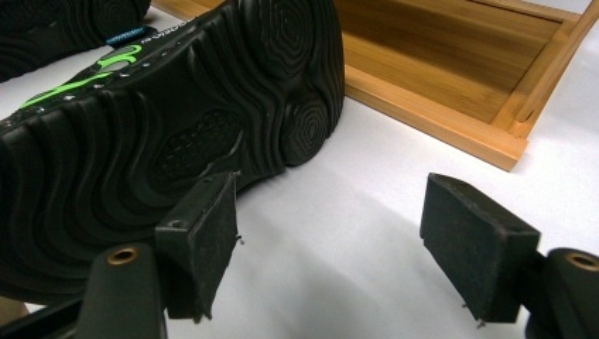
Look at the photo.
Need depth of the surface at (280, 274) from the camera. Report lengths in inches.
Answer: 5.2 inches
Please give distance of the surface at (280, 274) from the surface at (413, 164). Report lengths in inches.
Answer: 3.7 inches
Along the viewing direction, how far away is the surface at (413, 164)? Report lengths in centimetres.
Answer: 17.2 centimetres
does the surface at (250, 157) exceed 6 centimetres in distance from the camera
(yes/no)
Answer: yes
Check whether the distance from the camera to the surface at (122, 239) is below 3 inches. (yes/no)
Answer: no
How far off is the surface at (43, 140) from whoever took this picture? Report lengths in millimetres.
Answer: 85 millimetres
